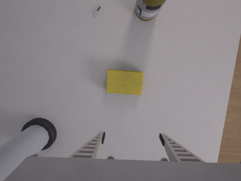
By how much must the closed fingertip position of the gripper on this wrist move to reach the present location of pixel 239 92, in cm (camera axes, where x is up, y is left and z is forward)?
(3.2, -88.6, 94.1)

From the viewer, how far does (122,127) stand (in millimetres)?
398

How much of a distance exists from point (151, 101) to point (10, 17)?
0.40 meters

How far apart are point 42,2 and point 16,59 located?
15.4cm

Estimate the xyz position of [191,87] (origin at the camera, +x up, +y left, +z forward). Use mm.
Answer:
(7, -182, 370)

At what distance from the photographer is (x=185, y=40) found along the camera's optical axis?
348mm

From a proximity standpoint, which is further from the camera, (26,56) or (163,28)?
(26,56)

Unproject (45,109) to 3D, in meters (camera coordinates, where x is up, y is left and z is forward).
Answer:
(-0.052, 0.204, 0.394)

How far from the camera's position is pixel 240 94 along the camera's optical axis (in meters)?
1.09

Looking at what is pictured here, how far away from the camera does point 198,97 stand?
375mm

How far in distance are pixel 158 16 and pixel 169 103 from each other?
215mm

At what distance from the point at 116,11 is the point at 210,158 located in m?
0.47

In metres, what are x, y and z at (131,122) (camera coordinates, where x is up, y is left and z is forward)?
(-0.089, -0.030, 0.395)

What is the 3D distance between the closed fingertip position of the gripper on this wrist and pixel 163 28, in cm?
29.0

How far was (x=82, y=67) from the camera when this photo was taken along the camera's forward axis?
368mm

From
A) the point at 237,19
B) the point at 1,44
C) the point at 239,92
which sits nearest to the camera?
the point at 237,19

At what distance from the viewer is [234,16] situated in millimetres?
334

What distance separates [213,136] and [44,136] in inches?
17.72

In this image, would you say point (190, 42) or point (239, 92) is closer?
point (190, 42)

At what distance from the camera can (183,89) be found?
37.2 cm

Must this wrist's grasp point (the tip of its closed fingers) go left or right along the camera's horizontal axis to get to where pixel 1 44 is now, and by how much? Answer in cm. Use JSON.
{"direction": "left", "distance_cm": 31.0}

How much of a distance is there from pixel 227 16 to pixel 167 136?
355 mm

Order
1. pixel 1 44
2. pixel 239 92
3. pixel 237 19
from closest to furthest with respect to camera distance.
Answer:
pixel 237 19, pixel 1 44, pixel 239 92

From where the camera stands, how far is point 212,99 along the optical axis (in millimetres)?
375

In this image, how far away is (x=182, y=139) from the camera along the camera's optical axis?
1.312 feet
